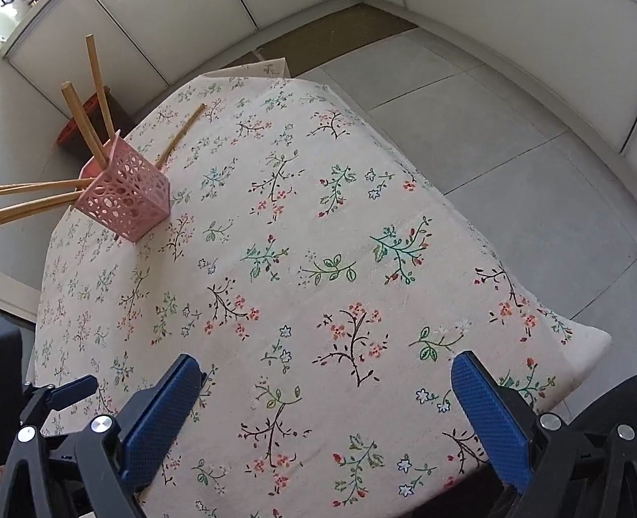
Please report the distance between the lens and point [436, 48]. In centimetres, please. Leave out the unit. 70.2
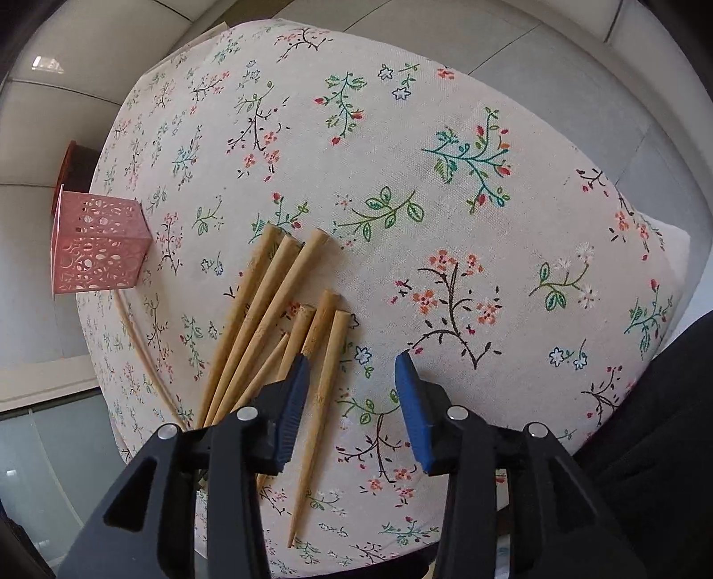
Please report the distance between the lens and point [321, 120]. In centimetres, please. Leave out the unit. 13.6
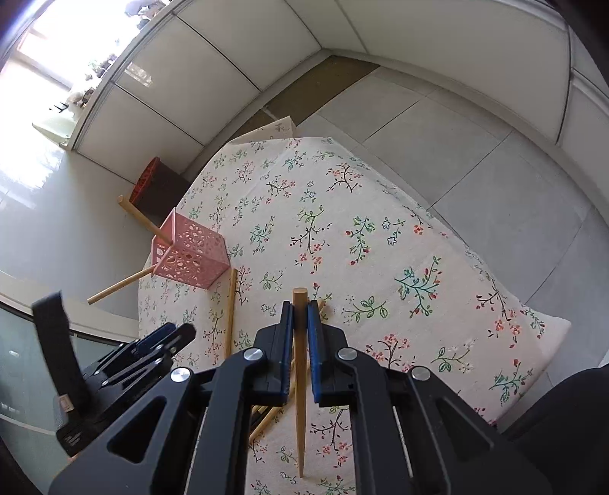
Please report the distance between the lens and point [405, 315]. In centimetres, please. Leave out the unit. 19.0
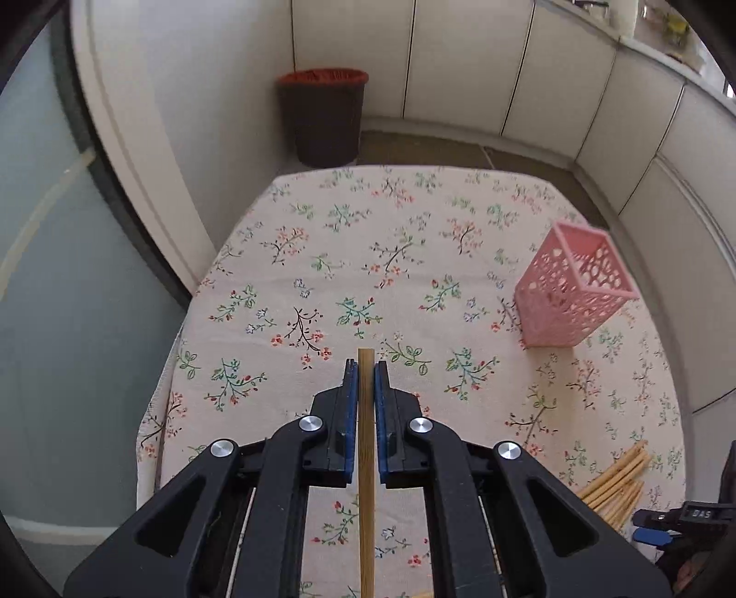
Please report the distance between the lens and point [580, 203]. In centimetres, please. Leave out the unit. 86.0
